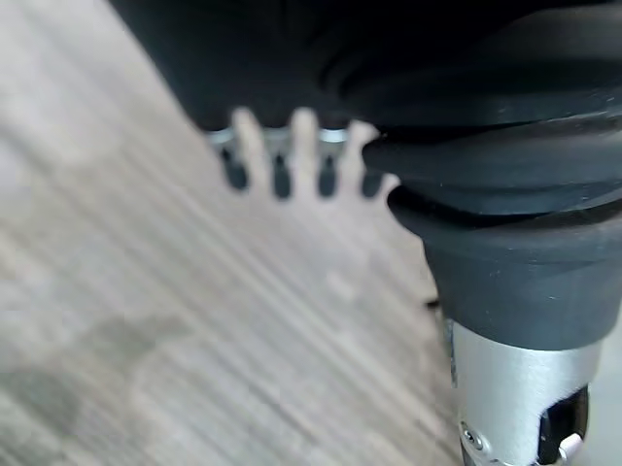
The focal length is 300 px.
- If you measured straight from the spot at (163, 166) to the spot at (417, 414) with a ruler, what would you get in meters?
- From the spot at (163, 166) to the spot at (417, 414) it is 0.462 m.
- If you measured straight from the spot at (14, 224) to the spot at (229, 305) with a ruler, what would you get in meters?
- From the spot at (14, 224) to the spot at (229, 305) it is 0.205 m.
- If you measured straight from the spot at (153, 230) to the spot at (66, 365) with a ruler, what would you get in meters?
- From the spot at (153, 230) to the spot at (66, 365) it is 0.145 m.
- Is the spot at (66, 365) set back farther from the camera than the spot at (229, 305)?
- No.
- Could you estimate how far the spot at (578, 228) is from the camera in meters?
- The distance between the lens and the spot at (578, 228) is 0.067 m.
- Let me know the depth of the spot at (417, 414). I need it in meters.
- Seen from the camera, the spot at (417, 414) lies at a depth of 0.418 m.
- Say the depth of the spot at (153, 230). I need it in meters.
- Along the camera's viewing axis, the spot at (153, 230) is 0.332 m out.
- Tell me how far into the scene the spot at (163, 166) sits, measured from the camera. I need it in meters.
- The spot at (163, 166) lies at roughly 0.370 m from the camera.
